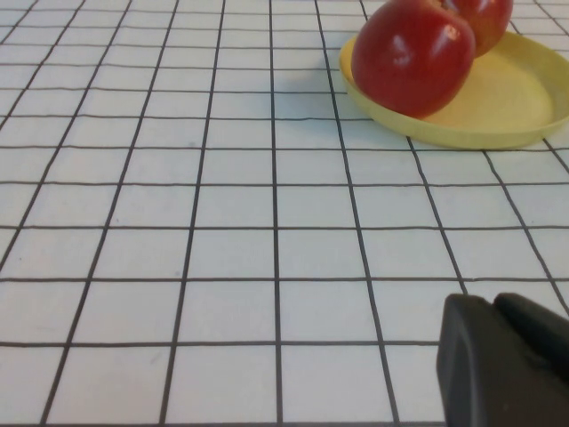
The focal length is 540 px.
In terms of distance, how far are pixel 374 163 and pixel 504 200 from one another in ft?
0.27

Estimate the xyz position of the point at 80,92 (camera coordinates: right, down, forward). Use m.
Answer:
(-0.158, -0.100, 0.425)

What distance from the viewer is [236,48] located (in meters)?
0.48

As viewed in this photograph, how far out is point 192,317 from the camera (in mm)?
267

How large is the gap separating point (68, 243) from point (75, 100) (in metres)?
0.16

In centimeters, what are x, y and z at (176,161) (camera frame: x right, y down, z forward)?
(-7.0, -4.0, 36.0)

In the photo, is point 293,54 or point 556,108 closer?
point 556,108

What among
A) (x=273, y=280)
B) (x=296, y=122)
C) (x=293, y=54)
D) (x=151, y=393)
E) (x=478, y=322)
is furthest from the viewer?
(x=293, y=54)

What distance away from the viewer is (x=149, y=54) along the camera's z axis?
1.564 ft

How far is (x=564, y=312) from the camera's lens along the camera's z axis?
26.8 centimetres

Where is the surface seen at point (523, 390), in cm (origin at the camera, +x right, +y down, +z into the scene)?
(3.2, 2.3, 7.2)

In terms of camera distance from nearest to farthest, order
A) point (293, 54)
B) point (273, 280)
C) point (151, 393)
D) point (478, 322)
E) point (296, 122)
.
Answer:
point (478, 322) → point (151, 393) → point (273, 280) → point (296, 122) → point (293, 54)

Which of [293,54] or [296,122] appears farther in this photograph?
[293,54]

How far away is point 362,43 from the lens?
0.36 meters

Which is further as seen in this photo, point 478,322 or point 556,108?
point 556,108

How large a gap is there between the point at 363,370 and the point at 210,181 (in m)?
0.16

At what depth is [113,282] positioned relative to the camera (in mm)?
284

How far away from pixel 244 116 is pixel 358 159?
96 millimetres

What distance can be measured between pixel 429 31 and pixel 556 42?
22.9cm

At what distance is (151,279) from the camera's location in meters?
0.28

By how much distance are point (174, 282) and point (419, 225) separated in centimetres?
14.3

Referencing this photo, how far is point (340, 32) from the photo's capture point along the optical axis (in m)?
0.51

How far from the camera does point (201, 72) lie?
0.45m
